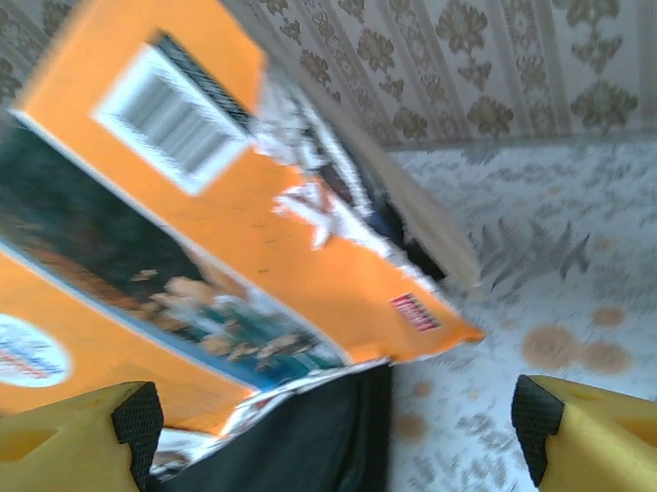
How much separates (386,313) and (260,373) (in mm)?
70

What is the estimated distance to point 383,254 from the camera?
5.37 inches

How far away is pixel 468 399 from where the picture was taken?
0.358 metres

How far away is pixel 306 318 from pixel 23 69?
718 millimetres

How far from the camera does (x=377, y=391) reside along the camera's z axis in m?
0.356

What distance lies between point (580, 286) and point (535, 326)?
0.188ft

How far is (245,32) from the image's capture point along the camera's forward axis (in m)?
0.105

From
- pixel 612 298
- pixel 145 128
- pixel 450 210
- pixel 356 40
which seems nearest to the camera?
pixel 145 128

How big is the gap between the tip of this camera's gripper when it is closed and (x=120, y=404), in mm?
46

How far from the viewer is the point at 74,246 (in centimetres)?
13.7

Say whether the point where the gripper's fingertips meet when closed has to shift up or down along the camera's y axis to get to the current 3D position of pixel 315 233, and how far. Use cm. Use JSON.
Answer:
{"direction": "up", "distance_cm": 4.0}

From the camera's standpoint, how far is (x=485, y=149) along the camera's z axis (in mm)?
573

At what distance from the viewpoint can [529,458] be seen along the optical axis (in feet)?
0.291

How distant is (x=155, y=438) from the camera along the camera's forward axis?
0.092 meters

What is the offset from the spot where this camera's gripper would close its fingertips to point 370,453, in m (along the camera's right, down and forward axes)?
(0.029, 0.126, 0.215)

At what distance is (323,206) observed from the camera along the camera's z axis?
0.128m

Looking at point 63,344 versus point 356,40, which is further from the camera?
point 356,40

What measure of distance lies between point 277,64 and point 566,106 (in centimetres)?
51.5

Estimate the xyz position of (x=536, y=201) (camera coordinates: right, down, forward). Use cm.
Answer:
(23.8, -5.2, 46.4)

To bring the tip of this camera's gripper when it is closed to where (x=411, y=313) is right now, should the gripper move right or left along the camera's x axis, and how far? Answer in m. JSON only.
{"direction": "right", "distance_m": 0.029}

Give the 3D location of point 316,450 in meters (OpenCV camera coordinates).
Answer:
(-0.012, 0.168, 0.327)

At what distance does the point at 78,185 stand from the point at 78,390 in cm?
11.5

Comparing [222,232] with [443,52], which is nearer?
[222,232]

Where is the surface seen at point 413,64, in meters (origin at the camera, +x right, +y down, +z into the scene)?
(0.119, -0.265, 0.582)

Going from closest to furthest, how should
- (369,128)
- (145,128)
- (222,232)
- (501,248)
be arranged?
(145,128), (222,232), (501,248), (369,128)

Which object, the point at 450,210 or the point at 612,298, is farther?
the point at 450,210

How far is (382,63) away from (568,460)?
24.67 inches
